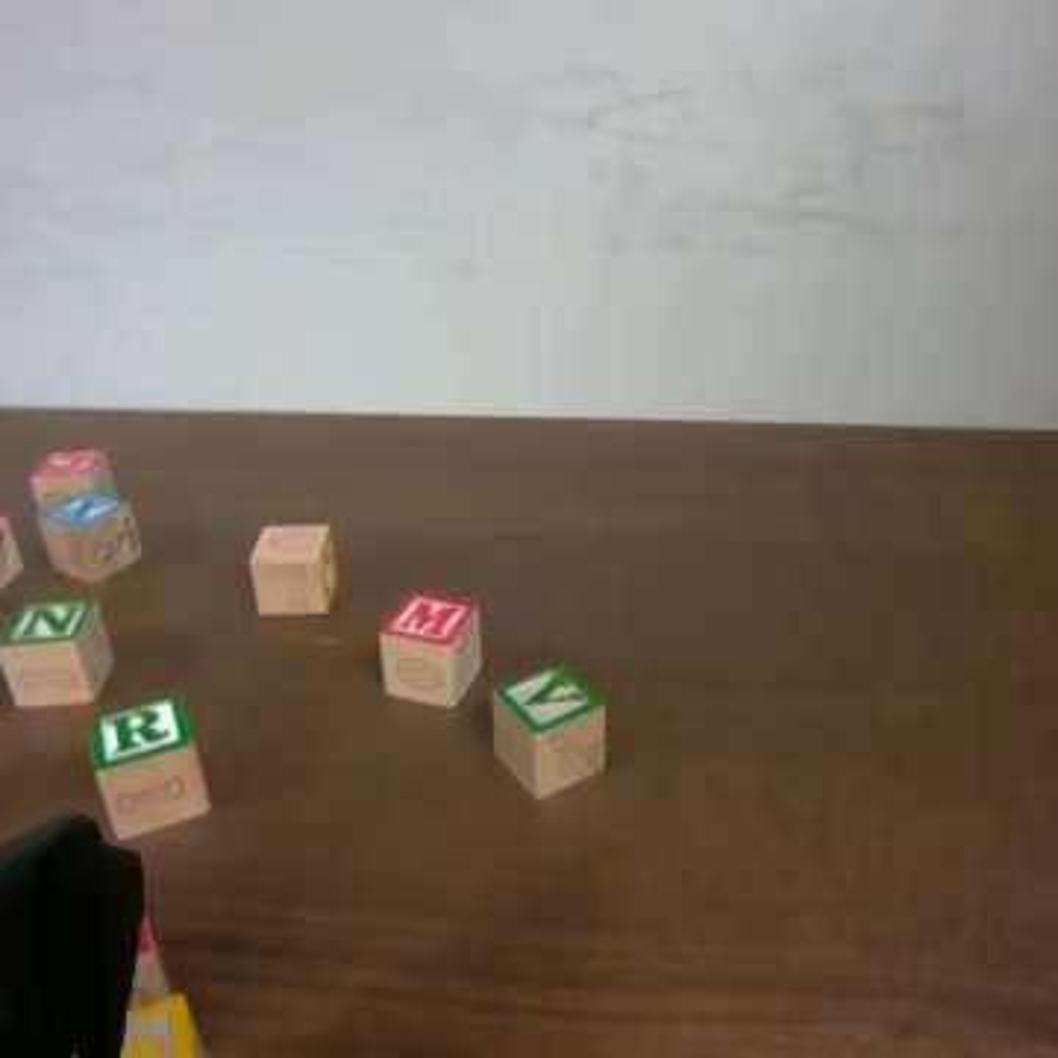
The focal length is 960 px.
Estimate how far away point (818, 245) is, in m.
0.570
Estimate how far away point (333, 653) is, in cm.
40.6
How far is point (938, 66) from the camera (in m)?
0.521
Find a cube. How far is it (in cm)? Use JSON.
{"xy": [148, 765], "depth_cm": 31.1}
